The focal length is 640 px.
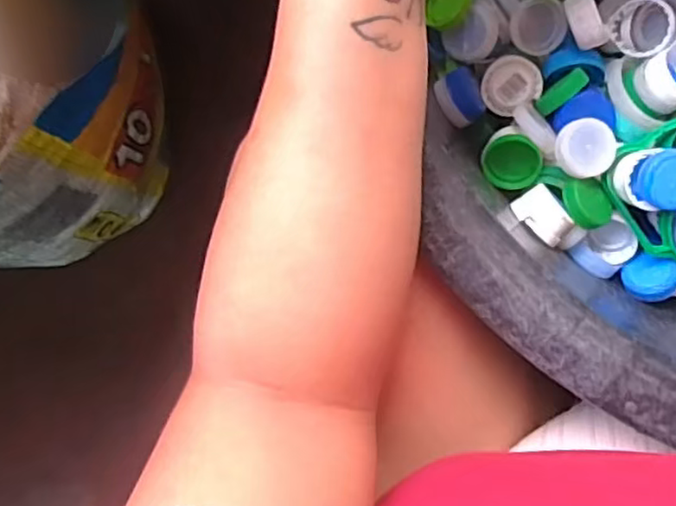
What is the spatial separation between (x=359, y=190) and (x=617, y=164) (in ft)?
0.61

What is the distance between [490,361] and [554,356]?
56 millimetres

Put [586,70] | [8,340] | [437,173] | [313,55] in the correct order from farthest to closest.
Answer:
[8,340], [586,70], [437,173], [313,55]

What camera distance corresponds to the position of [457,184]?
285 mm

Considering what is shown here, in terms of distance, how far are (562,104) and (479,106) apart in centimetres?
4.5

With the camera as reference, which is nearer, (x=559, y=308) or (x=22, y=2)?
(x=559, y=308)

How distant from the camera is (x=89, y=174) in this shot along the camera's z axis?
1.883 feet

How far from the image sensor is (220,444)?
0.754 feet

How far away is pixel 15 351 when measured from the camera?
0.87 metres

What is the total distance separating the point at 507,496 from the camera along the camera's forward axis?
25.2 centimetres

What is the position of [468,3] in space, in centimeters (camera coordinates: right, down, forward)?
(7.1, -13.6, 35.2)

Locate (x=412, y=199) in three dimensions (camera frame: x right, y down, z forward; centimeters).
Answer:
(3.0, -2.1, 25.9)

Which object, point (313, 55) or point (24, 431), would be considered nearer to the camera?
point (313, 55)

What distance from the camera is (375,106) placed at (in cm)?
23.1

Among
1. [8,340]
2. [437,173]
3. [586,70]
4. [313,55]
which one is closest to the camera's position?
[313,55]

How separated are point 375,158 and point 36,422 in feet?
2.74

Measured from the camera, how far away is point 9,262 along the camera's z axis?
2.039 feet

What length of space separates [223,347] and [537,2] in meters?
0.26

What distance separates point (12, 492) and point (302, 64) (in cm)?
89.0

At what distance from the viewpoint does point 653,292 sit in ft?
1.19

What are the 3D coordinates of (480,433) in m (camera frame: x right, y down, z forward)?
(0.079, 0.100, 0.356)

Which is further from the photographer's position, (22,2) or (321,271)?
(22,2)

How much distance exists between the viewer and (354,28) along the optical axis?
0.22 metres
